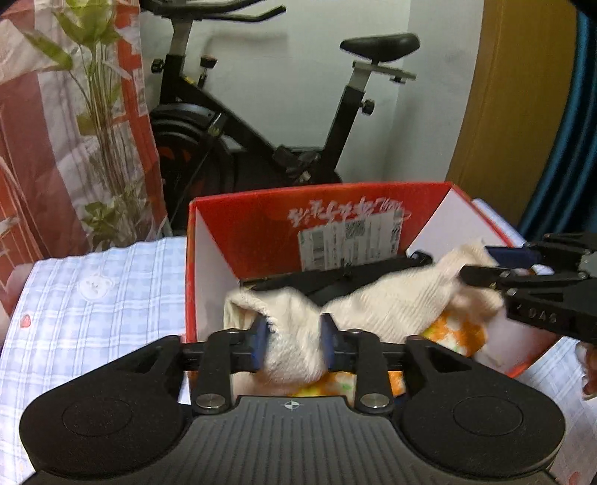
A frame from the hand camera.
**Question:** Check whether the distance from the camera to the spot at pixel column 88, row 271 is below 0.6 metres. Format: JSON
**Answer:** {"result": true}

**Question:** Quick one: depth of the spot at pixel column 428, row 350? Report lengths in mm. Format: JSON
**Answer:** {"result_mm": 84}

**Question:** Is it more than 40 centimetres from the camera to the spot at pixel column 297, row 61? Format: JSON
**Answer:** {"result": true}

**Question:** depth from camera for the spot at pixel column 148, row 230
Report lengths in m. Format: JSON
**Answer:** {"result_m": 0.791}

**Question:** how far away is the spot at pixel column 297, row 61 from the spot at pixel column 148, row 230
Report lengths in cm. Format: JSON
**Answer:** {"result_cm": 83.8}

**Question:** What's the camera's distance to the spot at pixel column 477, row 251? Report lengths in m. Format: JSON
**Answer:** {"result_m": 0.201}

